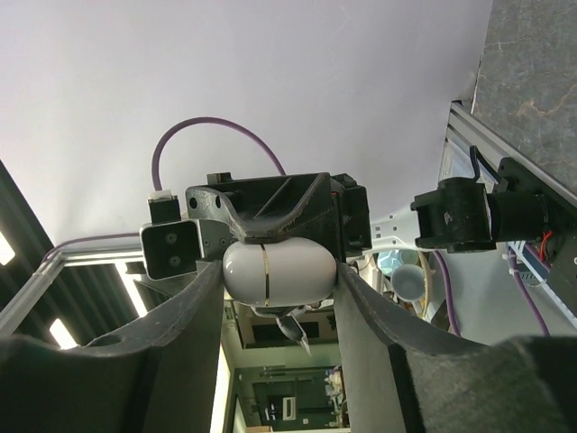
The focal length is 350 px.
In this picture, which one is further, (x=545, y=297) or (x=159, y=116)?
(x=159, y=116)

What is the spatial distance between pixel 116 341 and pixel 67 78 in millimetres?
727

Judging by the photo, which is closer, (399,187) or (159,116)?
(159,116)

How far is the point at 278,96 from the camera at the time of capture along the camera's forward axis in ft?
2.162

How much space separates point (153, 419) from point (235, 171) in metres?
0.702

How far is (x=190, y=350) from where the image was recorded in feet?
0.271

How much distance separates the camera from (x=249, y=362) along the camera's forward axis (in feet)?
15.865

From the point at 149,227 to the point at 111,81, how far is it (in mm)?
499

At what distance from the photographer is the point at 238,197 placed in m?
0.221

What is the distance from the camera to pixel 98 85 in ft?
2.098

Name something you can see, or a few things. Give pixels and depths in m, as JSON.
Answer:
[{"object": "case", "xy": [278, 268], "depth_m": 0.132}]

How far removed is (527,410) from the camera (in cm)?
3.5

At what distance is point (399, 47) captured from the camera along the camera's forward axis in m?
0.611

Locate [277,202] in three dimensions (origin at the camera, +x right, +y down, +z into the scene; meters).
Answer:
(-0.005, -0.008, 0.196)

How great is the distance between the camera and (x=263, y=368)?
15.898 ft

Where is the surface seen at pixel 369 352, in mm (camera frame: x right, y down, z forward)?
(20, 32, 84)

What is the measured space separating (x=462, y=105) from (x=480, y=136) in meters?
0.108

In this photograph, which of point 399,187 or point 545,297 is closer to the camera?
point 545,297
